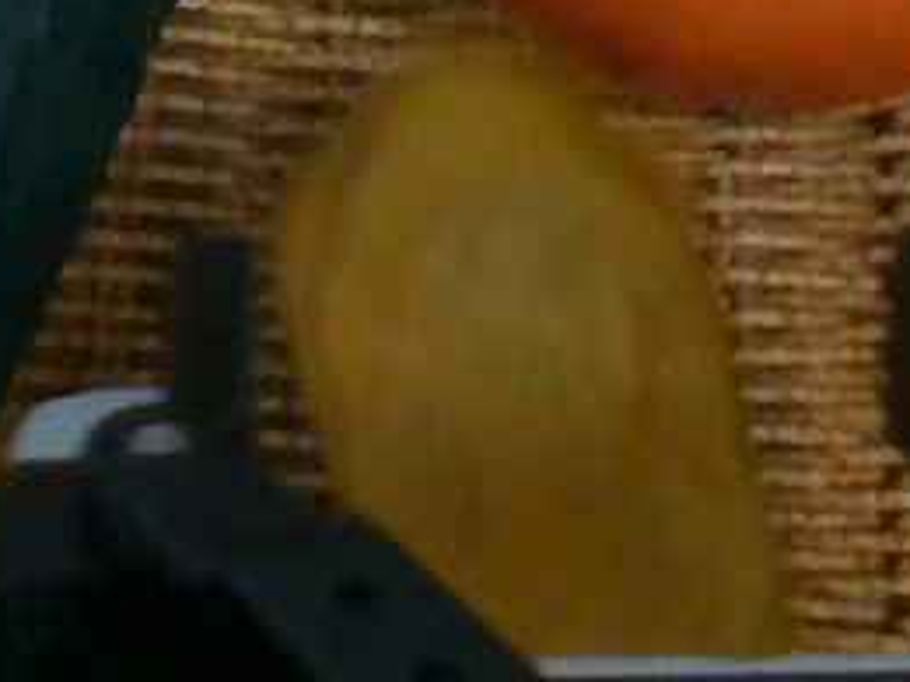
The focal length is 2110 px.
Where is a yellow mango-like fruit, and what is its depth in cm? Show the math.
Position in the image: (505, 330)
Endpoints: (313, 418), (726, 326)
Size in the image = √((726 − 313)² + (418 − 326)²) = 423 px
Actual size ≈ 5.4 cm
Depth = focal length × actual size ÷ size in the image = 2110 × 5.4 ÷ 423 = 26.9 cm
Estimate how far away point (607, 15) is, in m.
0.251
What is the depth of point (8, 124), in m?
0.267
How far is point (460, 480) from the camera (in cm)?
25.2
